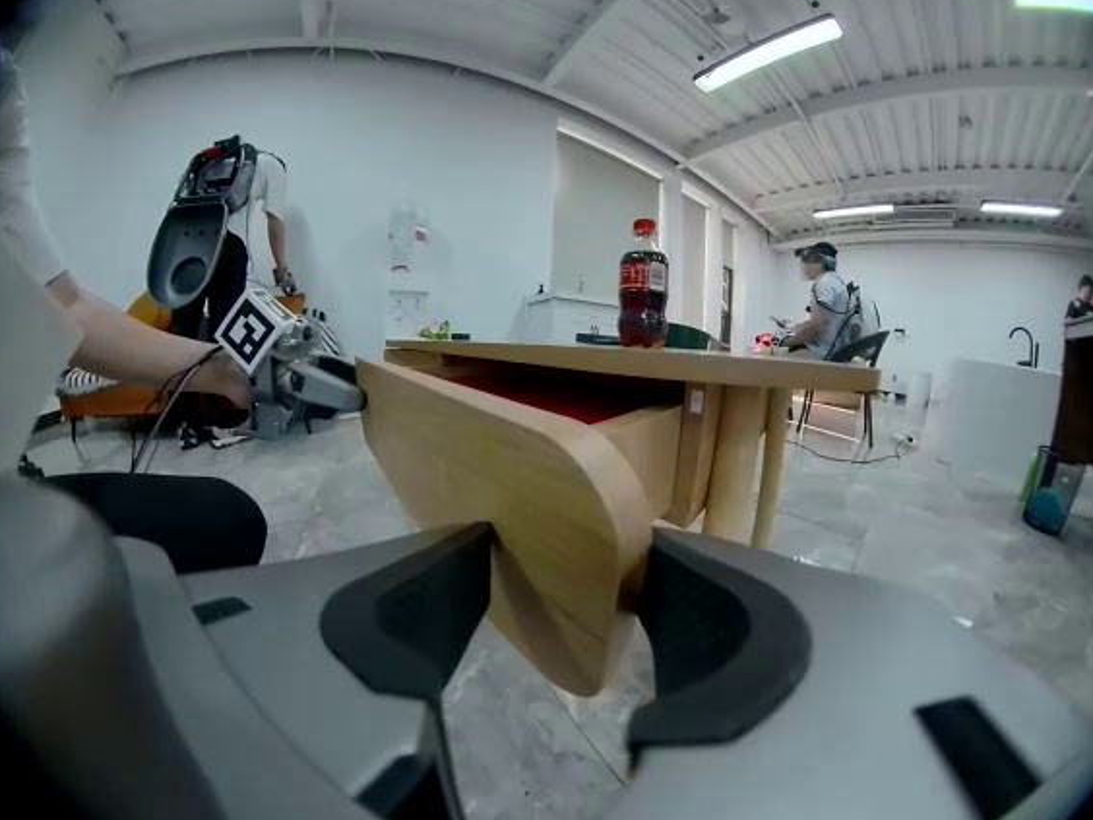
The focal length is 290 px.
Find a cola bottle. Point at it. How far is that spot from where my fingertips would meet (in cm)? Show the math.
Where the fingertips would meet: pixel (547, 522), depth ≈ 10.7 cm
Cola bottle: pixel (642, 268), depth ≈ 32.1 cm
Ahead = object depth − fingertip depth = 32.1 − 10.7 = 21.4 cm
Right of the fingertips ≈ 9.5 cm
Down from the fingertips ≈ -18.7 cm
Distance = √(ahead² + right² + down²) = √(21.4² + 9.5² + (-18.7)²) = 30.0 cm
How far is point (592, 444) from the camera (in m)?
0.073
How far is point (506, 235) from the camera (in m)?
2.149
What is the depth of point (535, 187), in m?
2.213
